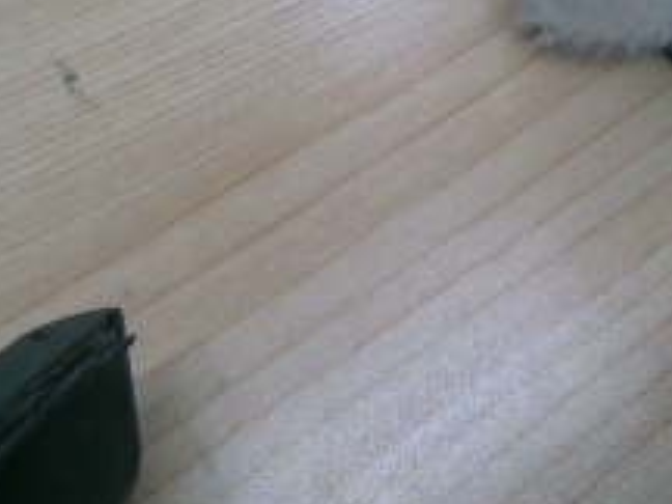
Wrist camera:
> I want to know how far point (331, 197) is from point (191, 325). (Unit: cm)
~3.3 centimeters
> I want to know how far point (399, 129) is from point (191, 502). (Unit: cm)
~7.3 centimeters
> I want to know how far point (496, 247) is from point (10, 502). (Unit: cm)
~7.9 centimeters
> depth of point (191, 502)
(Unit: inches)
~3.8 inches
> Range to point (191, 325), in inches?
~4.4 inches
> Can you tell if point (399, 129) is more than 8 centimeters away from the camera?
yes
